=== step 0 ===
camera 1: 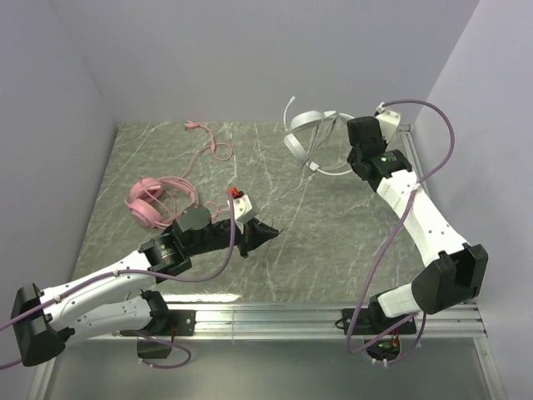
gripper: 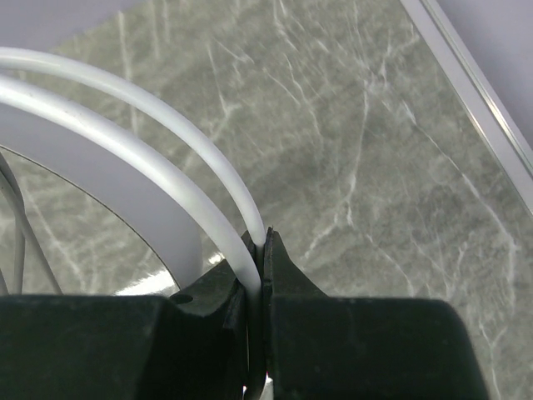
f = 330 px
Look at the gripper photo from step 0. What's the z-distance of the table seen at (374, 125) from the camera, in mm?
~392 mm
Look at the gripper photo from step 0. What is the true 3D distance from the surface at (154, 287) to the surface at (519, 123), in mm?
~484 mm
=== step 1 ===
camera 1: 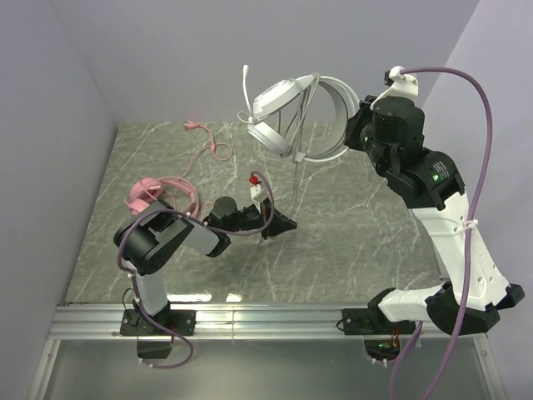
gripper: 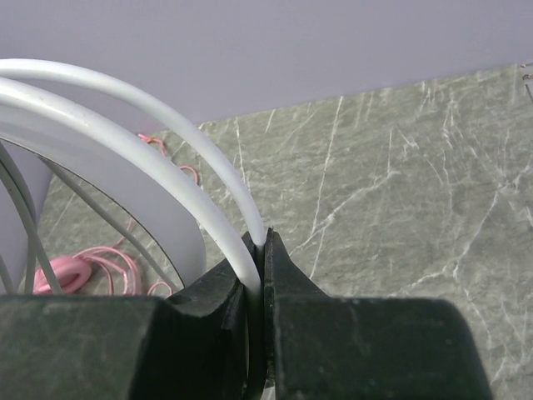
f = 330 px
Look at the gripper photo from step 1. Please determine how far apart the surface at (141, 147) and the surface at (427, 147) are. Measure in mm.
~611 mm
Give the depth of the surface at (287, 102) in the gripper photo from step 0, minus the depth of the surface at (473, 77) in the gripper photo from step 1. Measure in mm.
-220 mm
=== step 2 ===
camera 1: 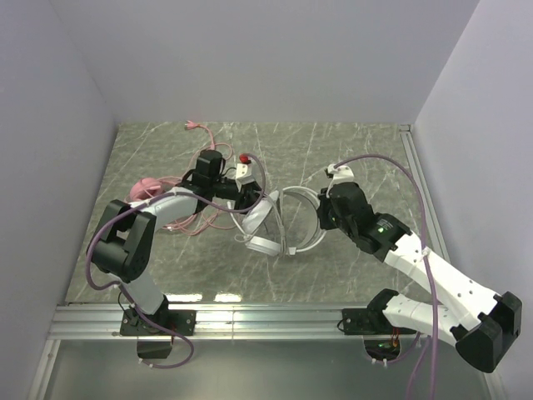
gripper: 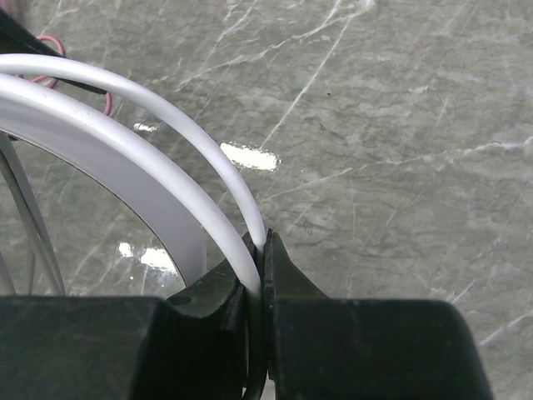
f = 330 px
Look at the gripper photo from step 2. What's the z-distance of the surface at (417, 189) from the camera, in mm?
~308 mm
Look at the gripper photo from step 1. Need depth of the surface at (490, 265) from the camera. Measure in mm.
~497 mm
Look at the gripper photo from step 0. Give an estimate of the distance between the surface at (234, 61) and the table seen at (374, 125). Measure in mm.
~194 mm
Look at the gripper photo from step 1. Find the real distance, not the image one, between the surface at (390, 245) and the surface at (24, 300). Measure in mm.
~569 mm
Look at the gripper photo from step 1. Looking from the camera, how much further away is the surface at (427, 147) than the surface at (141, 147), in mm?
~515 mm
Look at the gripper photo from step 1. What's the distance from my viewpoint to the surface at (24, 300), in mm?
~34 mm
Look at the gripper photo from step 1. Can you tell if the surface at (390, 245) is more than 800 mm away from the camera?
nope
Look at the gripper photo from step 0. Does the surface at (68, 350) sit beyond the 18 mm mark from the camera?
yep
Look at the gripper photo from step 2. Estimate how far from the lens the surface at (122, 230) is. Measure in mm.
~348 mm
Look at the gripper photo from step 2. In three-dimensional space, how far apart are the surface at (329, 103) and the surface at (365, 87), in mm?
~38 mm
